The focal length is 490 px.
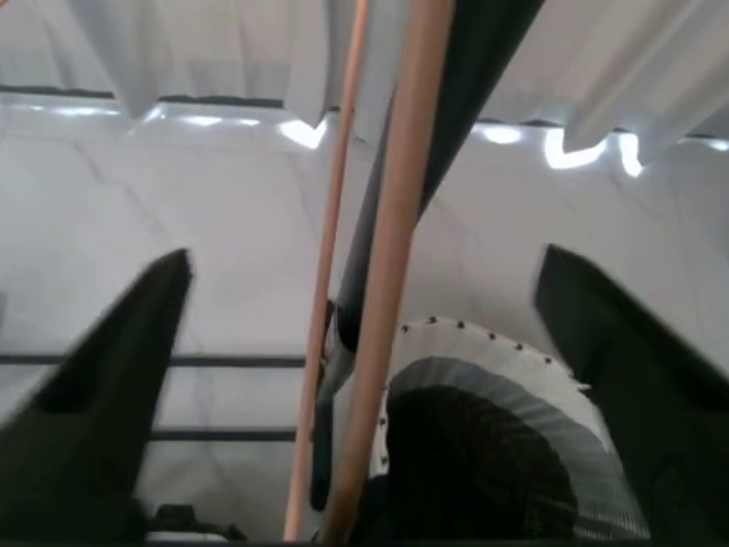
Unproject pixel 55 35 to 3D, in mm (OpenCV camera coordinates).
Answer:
(-652, -503, 980)

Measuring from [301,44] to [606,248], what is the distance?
81.2cm

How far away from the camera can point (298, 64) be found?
101.6cm

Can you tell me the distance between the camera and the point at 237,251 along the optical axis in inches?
41.67

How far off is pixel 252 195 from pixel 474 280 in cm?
52.9

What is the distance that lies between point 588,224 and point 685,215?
0.817 feet

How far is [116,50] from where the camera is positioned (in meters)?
0.954

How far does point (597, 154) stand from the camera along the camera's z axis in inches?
48.18

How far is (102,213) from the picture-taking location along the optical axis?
1.044 meters

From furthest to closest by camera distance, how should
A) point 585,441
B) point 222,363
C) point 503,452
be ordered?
point 222,363 → point 503,452 → point 585,441

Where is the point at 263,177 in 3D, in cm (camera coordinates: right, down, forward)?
(-23.3, -22.1, 111.4)

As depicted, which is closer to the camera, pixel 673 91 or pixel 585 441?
pixel 585 441

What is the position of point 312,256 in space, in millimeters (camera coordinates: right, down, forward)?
(-117, -38, 1077)

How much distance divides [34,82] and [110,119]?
187 millimetres

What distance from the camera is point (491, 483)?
2.773 feet

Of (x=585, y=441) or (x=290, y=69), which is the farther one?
(x=290, y=69)

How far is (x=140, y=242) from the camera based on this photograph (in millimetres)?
1037

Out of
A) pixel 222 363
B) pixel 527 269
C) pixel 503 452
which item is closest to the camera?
pixel 503 452

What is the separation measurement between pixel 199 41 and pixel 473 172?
671 mm

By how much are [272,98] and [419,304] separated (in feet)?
1.912

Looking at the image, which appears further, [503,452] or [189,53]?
[189,53]

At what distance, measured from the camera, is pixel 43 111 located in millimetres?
1089

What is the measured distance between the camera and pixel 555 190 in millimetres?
1186
